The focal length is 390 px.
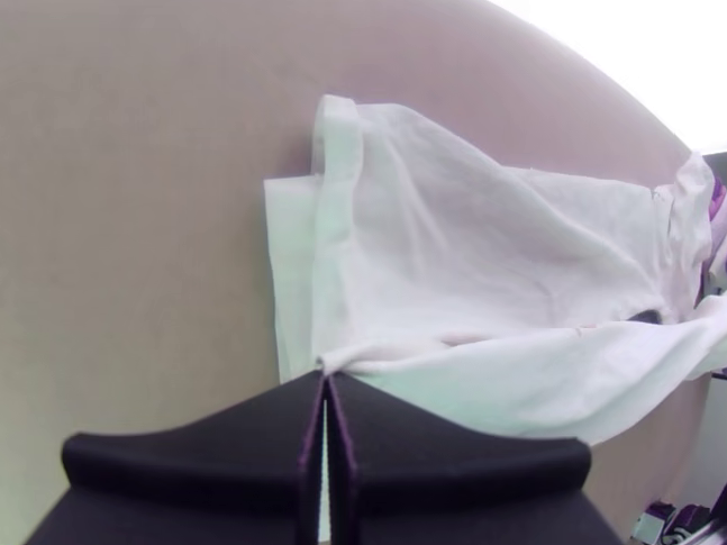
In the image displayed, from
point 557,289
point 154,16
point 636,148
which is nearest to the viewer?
point 154,16

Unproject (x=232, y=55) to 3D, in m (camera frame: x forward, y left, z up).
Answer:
(0.194, 0.074, 0.129)

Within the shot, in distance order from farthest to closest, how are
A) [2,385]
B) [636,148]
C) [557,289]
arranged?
[636,148] → [557,289] → [2,385]

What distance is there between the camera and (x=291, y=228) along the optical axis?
0.655 feet

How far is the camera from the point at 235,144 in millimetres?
196

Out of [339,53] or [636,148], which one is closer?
[339,53]

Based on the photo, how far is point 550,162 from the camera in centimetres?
29.8

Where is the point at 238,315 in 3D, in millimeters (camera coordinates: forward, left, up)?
(197, 66, -23)

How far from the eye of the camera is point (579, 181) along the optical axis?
299 mm

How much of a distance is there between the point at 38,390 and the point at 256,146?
0.187 m

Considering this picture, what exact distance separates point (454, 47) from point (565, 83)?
146mm

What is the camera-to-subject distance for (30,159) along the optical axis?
0.147 m

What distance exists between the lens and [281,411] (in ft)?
0.228

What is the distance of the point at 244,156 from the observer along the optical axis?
19.8cm

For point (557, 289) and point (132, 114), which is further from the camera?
point (557, 289)

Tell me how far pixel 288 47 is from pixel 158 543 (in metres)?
0.246

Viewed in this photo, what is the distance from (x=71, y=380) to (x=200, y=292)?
0.090m

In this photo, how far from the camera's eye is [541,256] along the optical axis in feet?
0.815

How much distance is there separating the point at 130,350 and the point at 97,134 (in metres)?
0.120

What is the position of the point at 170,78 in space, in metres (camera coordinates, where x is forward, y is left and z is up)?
(0.180, 0.106, 0.112)

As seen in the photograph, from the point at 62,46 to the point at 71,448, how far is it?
0.242 metres

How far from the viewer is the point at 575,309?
0.894ft
